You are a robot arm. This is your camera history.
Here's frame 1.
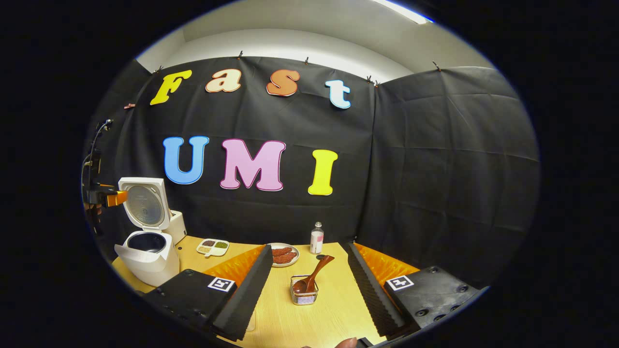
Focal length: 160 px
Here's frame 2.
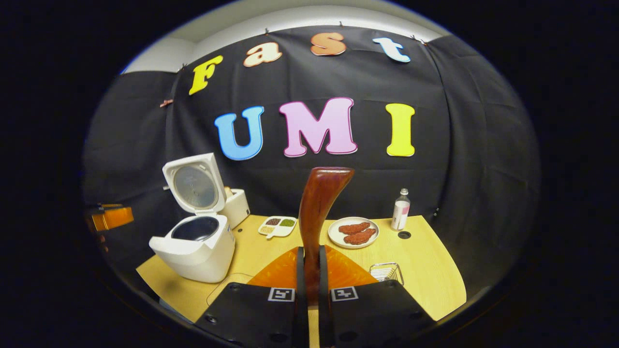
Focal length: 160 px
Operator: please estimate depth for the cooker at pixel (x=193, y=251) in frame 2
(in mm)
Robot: 249
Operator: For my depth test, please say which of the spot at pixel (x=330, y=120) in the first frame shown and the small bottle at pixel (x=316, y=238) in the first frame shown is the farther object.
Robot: spot at pixel (x=330, y=120) in the first frame shown
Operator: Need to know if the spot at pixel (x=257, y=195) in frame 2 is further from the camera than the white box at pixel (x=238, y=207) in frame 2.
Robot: Yes.
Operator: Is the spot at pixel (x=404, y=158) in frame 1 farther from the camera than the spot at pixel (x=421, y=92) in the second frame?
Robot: Yes.
